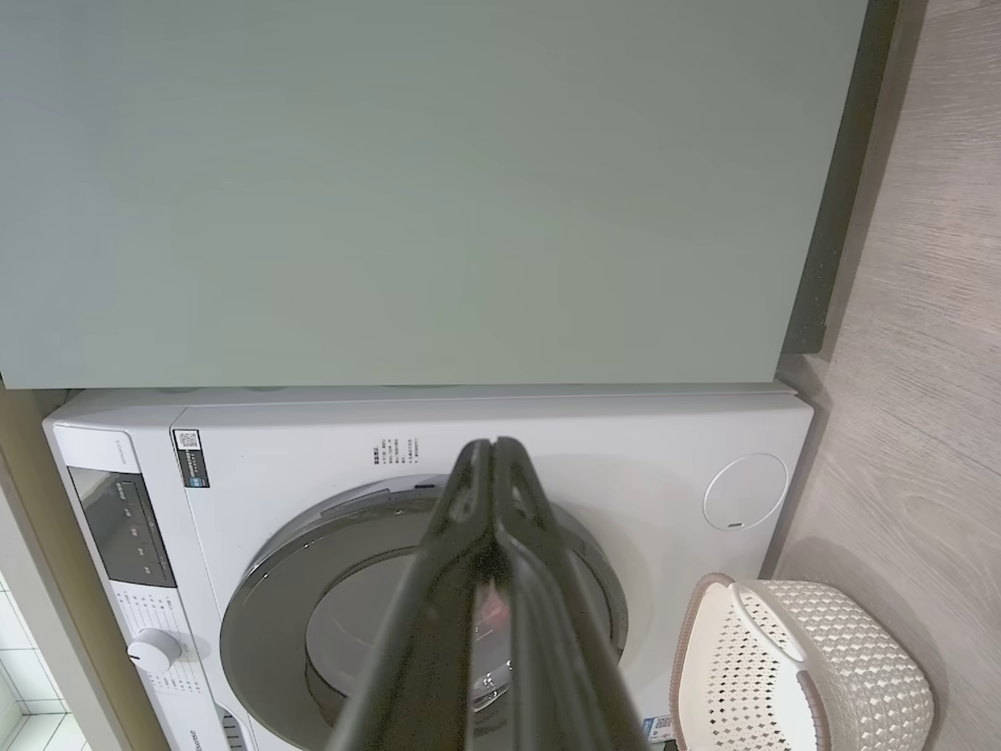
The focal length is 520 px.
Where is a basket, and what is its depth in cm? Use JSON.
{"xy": [824, 665], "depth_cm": 48.5}
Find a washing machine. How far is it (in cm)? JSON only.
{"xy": [254, 494], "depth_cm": 56.2}
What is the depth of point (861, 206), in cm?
58.5
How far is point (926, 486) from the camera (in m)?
0.516
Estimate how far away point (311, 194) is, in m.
0.465
